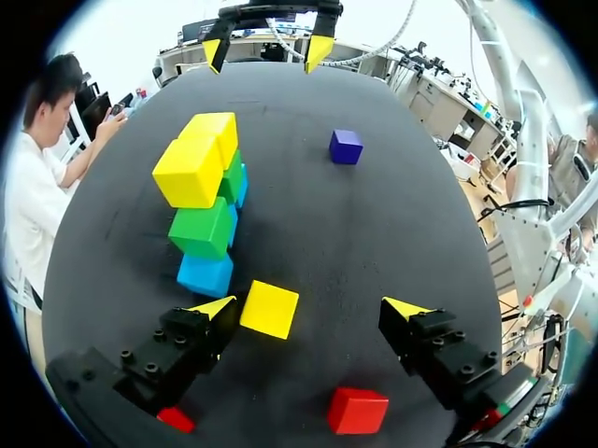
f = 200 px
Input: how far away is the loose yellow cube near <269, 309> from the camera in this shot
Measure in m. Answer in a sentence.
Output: From the lens, the loose yellow cube near <269, 309> is about 0.113 m away.
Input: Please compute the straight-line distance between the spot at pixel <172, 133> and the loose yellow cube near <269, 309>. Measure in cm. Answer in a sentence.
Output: The spot at pixel <172, 133> and the loose yellow cube near <269, 309> are 29.5 cm apart.
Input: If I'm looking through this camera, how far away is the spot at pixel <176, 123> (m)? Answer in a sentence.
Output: The spot at pixel <176, 123> lies at roughly 0.239 m from the camera.
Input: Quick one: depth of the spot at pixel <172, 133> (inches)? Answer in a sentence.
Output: Measured from the camera, the spot at pixel <172, 133> is 8.9 in away.
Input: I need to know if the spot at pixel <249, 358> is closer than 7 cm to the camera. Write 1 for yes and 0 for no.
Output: 0
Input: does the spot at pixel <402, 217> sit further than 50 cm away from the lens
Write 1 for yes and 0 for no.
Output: 0
